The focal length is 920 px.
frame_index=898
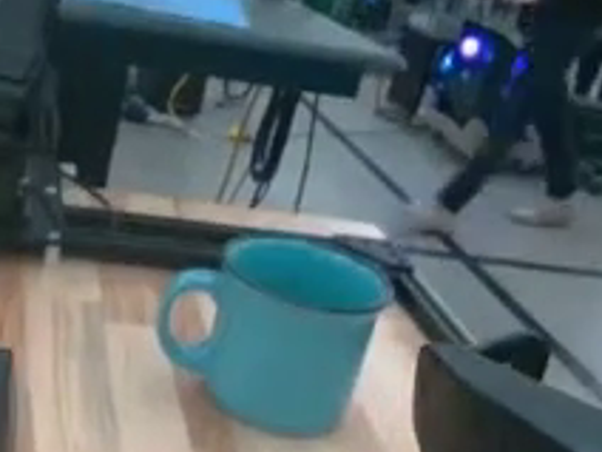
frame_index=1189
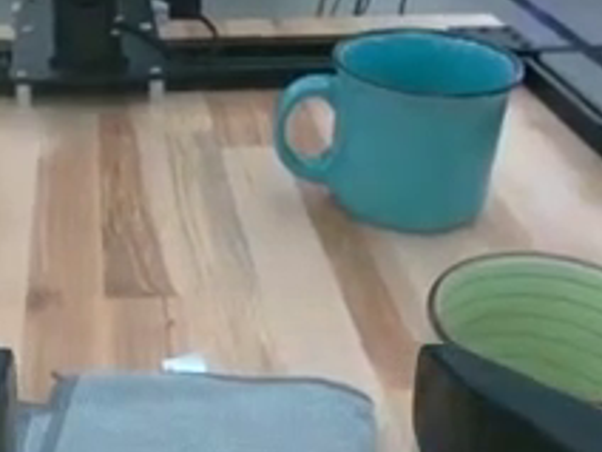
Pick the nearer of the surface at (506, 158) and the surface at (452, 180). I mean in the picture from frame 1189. the surface at (452, 180)
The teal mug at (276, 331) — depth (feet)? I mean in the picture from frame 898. 1.9 ft
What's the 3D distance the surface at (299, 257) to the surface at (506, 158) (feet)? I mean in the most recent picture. 0.7 ft
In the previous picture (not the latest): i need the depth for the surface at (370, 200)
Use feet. 13.0 ft
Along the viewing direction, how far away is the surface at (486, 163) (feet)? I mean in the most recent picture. 1.9 ft
